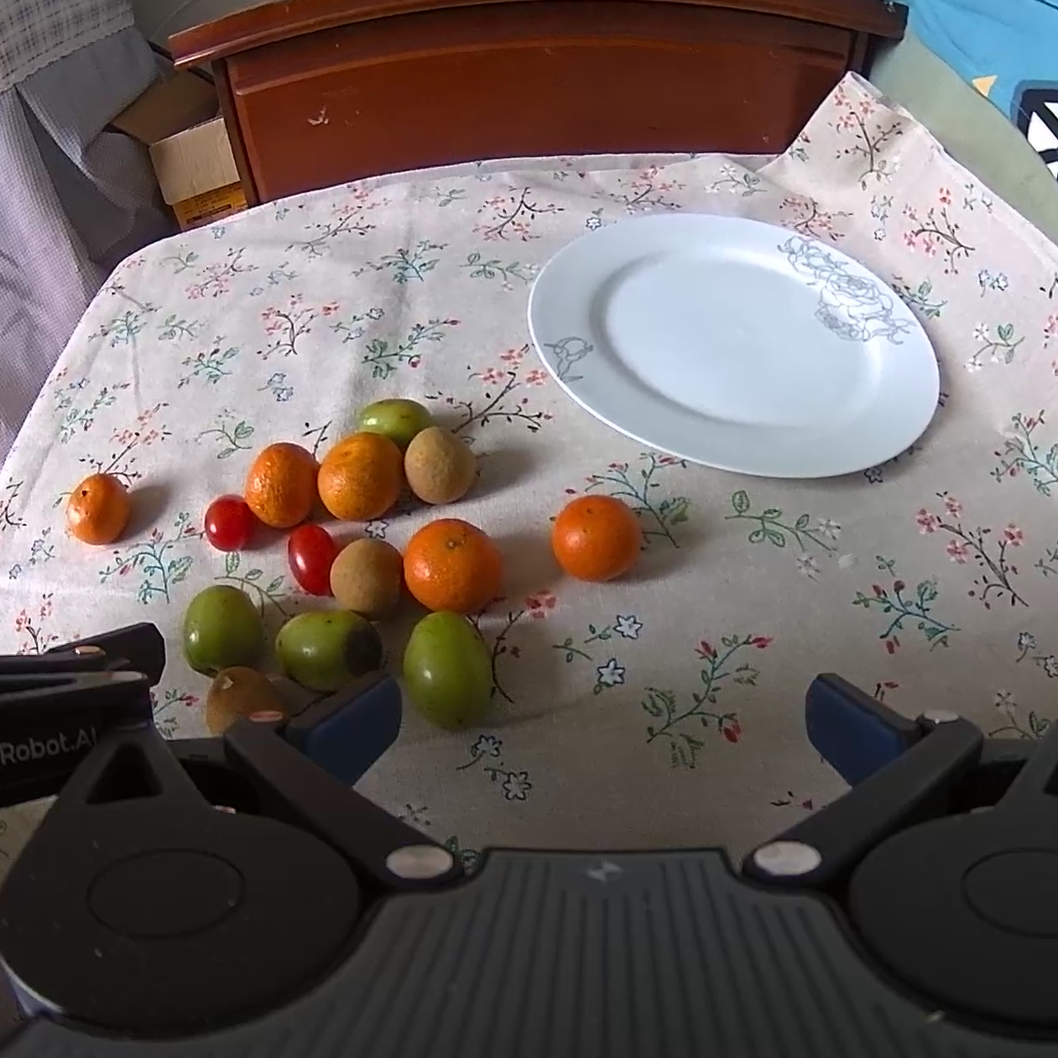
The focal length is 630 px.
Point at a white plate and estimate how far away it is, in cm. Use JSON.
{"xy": [733, 346], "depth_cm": 29.2}
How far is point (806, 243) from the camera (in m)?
0.335
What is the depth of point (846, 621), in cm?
21.3
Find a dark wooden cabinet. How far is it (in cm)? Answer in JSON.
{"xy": [528, 77], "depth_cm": 33.4}
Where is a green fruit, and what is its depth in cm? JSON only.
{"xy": [445, 669], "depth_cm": 17.6}
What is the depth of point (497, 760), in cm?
18.2
